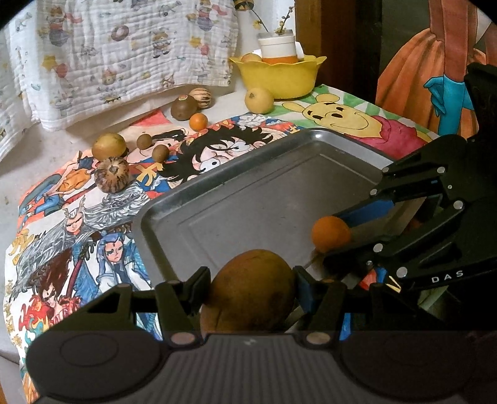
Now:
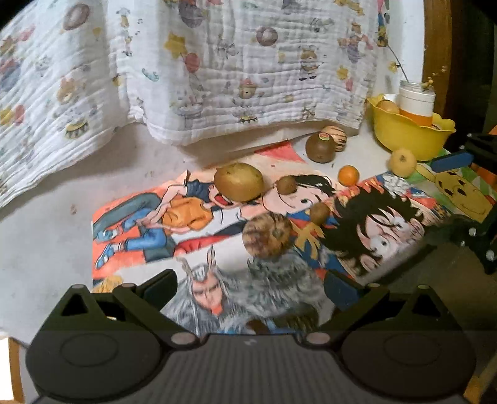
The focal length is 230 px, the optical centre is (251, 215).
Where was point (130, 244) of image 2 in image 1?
[37, 209]
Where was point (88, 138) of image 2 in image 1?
[7, 140]
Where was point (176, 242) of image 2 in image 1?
[65, 200]
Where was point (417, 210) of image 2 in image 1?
[267, 134]
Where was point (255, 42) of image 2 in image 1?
[111, 40]
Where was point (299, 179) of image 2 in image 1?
[161, 136]
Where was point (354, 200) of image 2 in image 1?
[199, 139]
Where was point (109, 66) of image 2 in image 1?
[15, 87]
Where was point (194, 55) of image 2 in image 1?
[63, 65]
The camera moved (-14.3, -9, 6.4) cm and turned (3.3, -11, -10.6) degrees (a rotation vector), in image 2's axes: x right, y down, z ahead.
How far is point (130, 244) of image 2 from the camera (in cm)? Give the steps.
Same point in image 1: (37, 209)
Lens distortion: too large to triangulate
Depth ≈ 26.3 cm
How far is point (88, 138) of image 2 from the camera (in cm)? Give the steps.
Same point in image 1: (7, 140)
Lens distortion: too large to triangulate
Depth ≈ 22.3 cm
